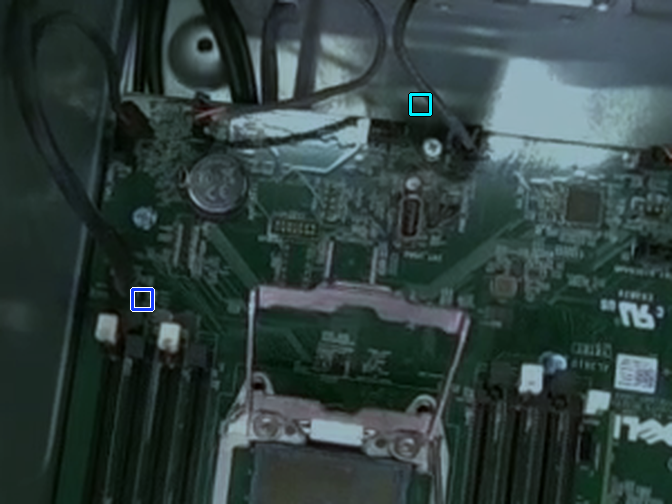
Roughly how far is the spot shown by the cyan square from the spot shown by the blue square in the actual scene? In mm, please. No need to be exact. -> 121 millimetres
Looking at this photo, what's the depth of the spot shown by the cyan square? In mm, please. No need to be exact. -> 328 millimetres
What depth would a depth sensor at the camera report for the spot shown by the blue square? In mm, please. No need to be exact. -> 301 millimetres
